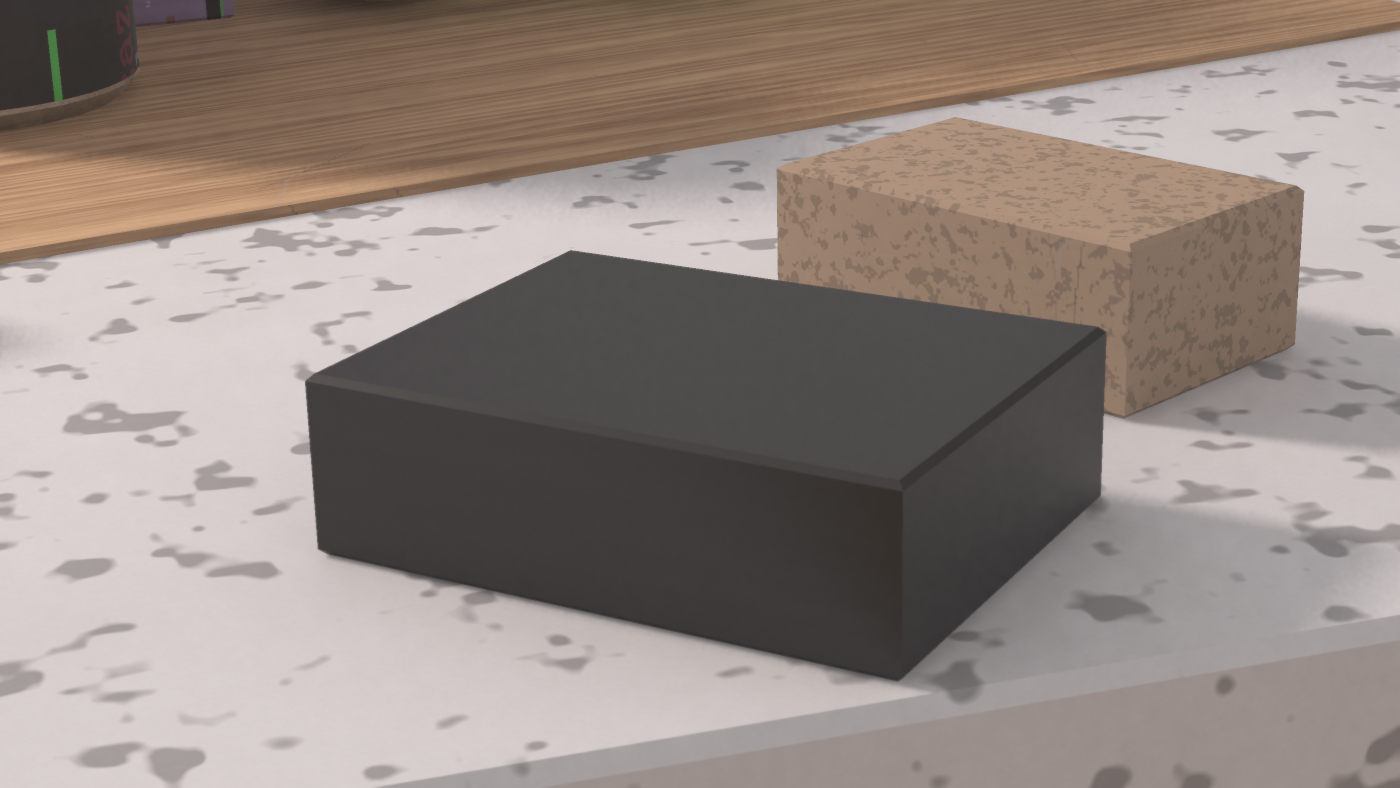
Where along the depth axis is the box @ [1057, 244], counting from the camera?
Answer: 34 centimetres
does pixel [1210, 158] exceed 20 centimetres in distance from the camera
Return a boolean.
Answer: true
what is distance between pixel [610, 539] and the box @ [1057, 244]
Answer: 9 centimetres
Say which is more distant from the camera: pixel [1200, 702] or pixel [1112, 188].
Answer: pixel [1112, 188]
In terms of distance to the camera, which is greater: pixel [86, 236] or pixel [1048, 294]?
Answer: pixel [86, 236]
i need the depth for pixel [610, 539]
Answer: 28 centimetres
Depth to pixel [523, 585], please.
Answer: 28 centimetres
